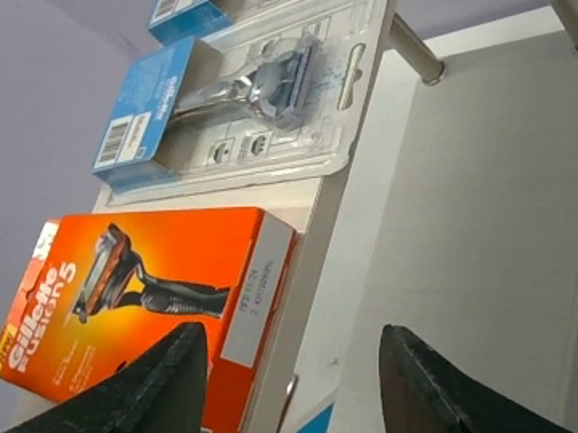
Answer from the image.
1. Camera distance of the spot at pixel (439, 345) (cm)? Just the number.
52
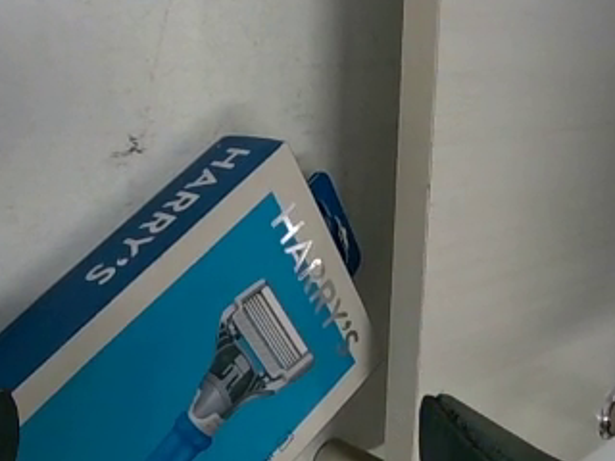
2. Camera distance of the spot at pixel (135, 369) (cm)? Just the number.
24
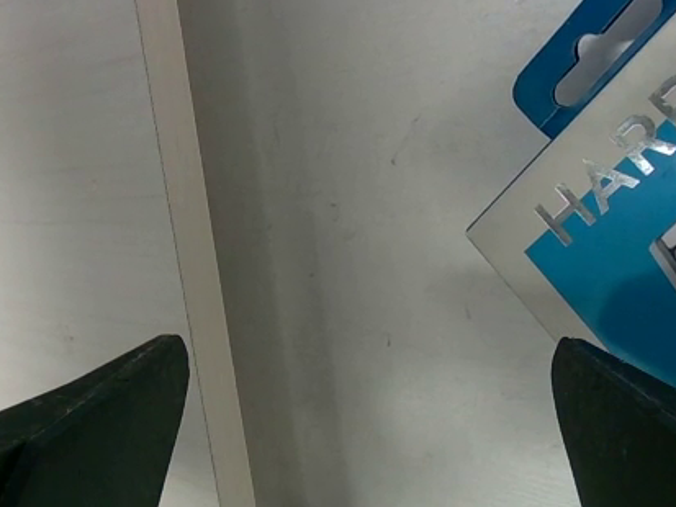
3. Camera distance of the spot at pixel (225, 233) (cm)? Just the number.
30
